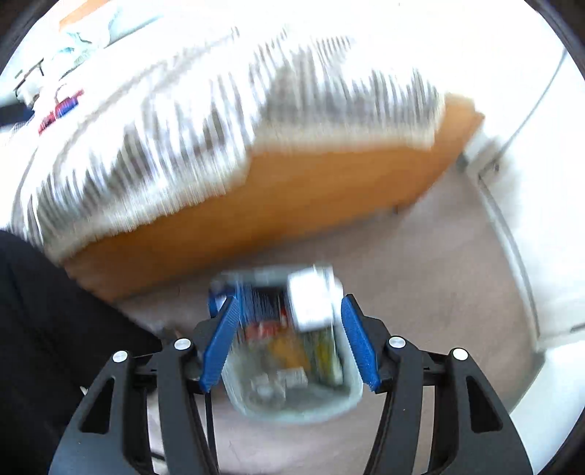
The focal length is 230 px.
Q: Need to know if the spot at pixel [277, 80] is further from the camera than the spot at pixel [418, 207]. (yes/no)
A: no
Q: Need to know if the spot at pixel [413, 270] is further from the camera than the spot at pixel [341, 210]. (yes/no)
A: yes
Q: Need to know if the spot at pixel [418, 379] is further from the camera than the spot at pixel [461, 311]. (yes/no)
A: no
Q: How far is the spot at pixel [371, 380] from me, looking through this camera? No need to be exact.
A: 7 cm
